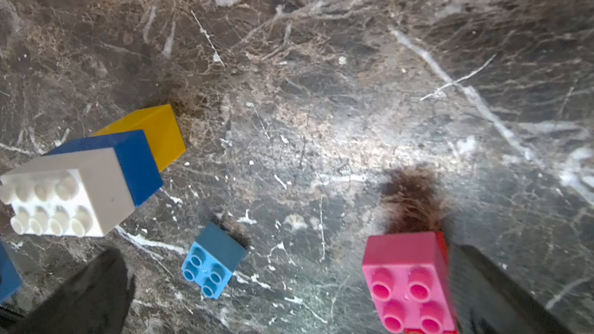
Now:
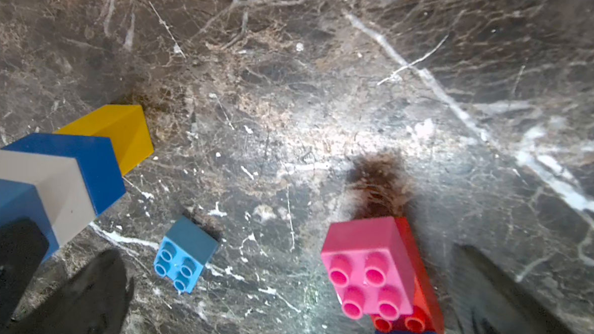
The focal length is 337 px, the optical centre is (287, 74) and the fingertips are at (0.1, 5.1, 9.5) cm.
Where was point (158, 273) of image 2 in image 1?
[185, 278]
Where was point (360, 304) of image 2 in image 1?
[401, 319]
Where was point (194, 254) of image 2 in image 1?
[223, 260]
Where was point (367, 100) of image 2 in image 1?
[408, 115]
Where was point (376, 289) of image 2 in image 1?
[418, 304]
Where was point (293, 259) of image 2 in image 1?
[322, 269]
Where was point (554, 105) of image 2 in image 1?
out of view
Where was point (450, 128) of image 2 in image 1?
[493, 146]
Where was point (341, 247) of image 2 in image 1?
[383, 260]
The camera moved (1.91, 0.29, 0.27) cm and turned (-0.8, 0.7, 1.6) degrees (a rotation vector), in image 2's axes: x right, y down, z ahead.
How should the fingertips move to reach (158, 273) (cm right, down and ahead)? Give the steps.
Same point in image 1: (185, 278)
Lens distortion: small
Corrected for the turn = (185, 278) rotated by (0.8, -0.7, -1.6) degrees = (187, 275)
Disparity in x = 187 - 158 = 29 px
Pixels from centre = 187 - 287 = -100 px
Depth = (focal length · move right - pixels from centre · move ahead) / disparity = (337 · 1.91 - (-100) · 0.27) / 29 = (643.67 - (-27)) / 29 = 670.67 / 29 = 23.1 cm
Right of the camera ≈ -8.9 cm
Down from the camera ≈ 12.7 cm
From the fingertips = (right, down, depth) - fingertips = (-8.9, 12.7, 23.1) - (0.1, 5.1, 9.5) = (-9.0, 7.6, 13.6) cm
Would closing now pinch that exact spot? no
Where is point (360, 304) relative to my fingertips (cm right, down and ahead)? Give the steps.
Same point in image 1: (401, 319)
Lens distortion: small
Corrected for the turn = (401, 319) rotated by (0.8, -0.7, -1.6) degrees = (402, 308)
Disparity in x = 402 - 360 = 42 px
Pixels from centre = 402 - 287 = 115 px
Depth = (focal length · move right - pixels from centre · move ahead) / disparity = (337 · 1.91 - 115 · 0.27) / 42 = (643.67 - 31.05) / 42 = 612.62 / 42 = 14.6 cm
Right of the camera ≈ 3.2 cm
Down from the camera ≈ 9.3 cm
From the fingertips = (right, down, depth) - fingertips = (3.2, 9.3, 14.6) - (0.1, 5.1, 9.5) = (3.1, 4.2, 5.1) cm
Would closing now pinch that exact spot? no
